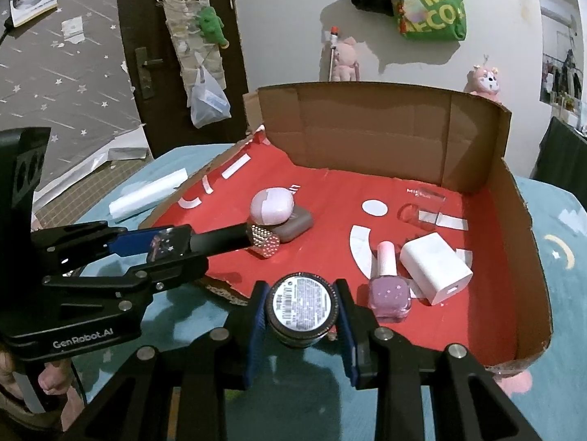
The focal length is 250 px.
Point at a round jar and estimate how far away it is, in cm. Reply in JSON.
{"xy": [301, 301], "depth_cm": 9.8}
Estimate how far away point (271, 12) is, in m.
1.062
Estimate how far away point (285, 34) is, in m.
1.136
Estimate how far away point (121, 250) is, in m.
0.150
